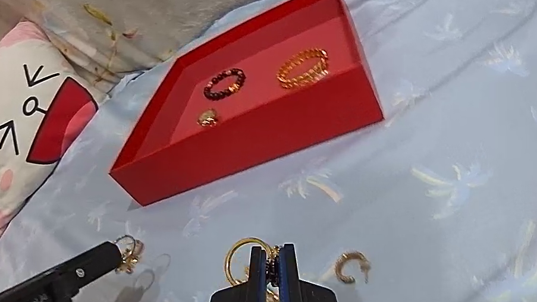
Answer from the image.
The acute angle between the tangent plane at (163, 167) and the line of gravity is 1°.
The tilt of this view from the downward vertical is 58°.
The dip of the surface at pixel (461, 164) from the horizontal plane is 0°.
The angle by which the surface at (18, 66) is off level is 53°.
